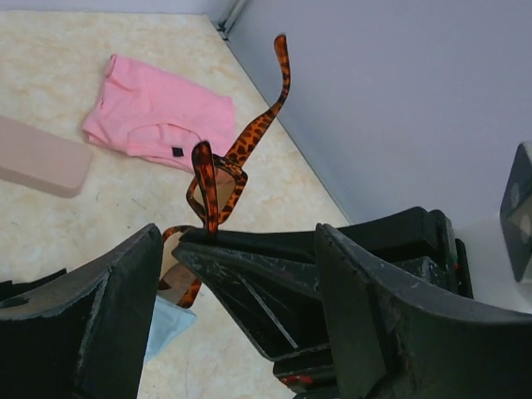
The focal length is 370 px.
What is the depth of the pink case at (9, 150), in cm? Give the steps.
Physical size ≈ 7.2 cm
Endpoints: (2, 178), (18, 122)
Apparent size = √((18 - 2)² + (178 - 122)²) = 58 px
Distance from the camera = focal length · physical size / apparent size = 370 · 7.2 / 58 = 45.9 cm
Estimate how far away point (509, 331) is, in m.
0.044
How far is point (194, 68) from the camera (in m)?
0.717
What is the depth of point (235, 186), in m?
0.289
